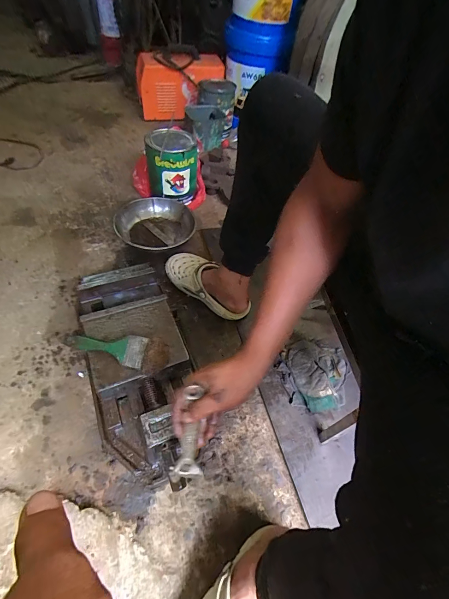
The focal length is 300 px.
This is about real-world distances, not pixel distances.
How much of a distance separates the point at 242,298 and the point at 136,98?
5.532ft

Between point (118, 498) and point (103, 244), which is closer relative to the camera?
point (118, 498)

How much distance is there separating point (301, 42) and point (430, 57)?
1023 millimetres

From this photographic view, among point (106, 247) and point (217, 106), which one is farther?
point (217, 106)

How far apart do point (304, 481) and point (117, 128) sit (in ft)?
6.011

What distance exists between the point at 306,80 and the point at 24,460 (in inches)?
51.49

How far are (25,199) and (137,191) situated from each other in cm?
41.0

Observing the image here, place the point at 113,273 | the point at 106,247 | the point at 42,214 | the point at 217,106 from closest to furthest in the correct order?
the point at 113,273 < the point at 106,247 < the point at 42,214 < the point at 217,106

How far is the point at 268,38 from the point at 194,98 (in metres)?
0.429

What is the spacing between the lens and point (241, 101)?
4.694 ft

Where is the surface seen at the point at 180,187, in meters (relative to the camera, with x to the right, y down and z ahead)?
(-0.151, -0.388, 1.033)

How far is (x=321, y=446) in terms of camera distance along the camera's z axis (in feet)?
2.016

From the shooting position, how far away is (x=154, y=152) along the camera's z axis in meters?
0.985

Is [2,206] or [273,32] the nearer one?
[2,206]

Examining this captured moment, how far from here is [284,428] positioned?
2.062 ft

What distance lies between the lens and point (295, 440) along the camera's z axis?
0.614 meters

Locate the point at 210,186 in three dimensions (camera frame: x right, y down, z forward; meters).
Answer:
(-0.055, -0.445, 1.174)

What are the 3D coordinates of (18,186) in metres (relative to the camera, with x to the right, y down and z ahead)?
(-0.815, -0.447, 1.180)

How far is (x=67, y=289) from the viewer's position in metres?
0.843

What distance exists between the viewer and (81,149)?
1.437 metres

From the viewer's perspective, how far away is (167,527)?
1.711 ft

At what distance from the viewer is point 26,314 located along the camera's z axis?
0.784m

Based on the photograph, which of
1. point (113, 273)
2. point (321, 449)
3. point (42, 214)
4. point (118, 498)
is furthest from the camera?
point (42, 214)
